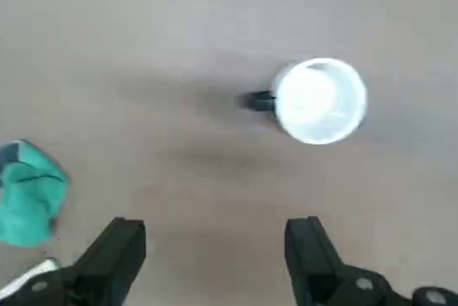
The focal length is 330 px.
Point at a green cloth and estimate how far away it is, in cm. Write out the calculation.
Location: (33, 183)
Endpoints: (24, 246), (31, 144)
Apparent size = √((31 - 24)² + (246 - 144)²) = 102 px
Real size ≈ 13.5 cm
Depth = focal length · real size / apparent size = 330 · 13.5 / 102 = 43.7 cm
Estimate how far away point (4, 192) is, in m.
0.420
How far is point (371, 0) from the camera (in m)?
0.417
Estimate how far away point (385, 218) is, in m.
0.479
